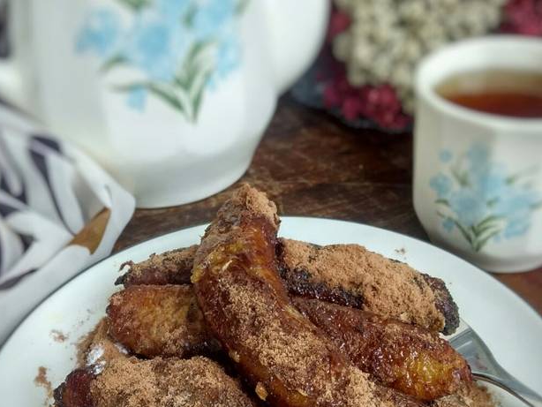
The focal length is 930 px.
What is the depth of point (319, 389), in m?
0.272
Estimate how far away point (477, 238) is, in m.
0.383
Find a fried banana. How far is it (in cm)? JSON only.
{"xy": [342, 325], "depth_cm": 30.6}
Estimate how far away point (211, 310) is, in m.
0.291
